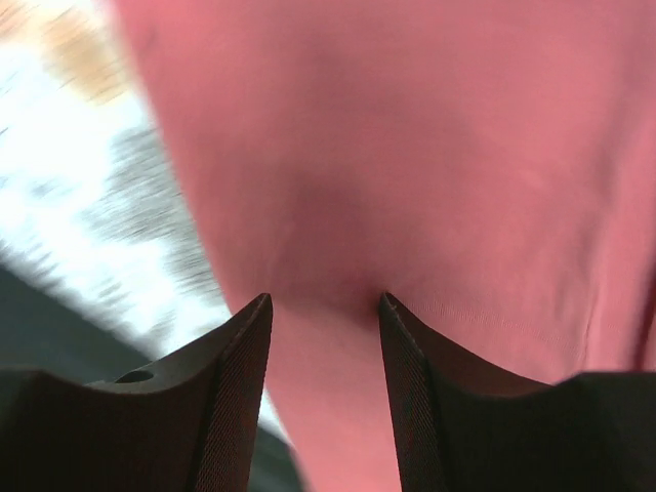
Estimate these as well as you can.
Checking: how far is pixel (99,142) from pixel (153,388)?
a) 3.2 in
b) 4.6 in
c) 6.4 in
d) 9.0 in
b
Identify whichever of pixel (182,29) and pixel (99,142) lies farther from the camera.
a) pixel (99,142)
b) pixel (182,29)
a
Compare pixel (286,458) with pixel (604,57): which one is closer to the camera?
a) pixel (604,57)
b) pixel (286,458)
a
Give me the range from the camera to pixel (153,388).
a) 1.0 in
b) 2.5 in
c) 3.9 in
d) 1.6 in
b
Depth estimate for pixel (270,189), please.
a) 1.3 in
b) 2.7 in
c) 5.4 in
c
